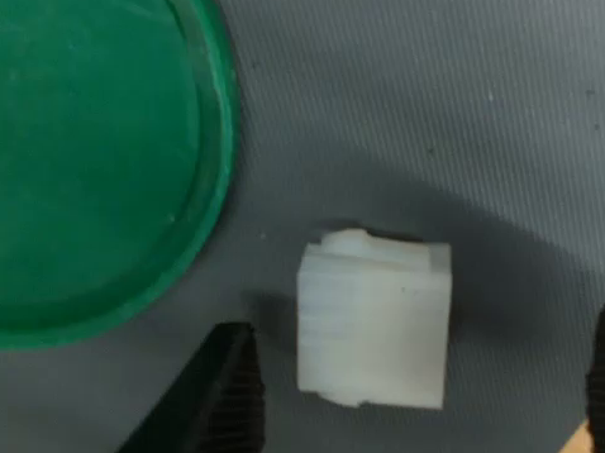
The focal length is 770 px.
Would it be wrong to deny that the white terminal is to the left of the green lid, from the camera's perspective?
no
If I drag the green lid straight toward the white terminal, which way does it move in the image, left or right?
right
Cropping away the upper part of the picture bit by bit, which of the white terminal or the green lid is the last to remain?
the white terminal
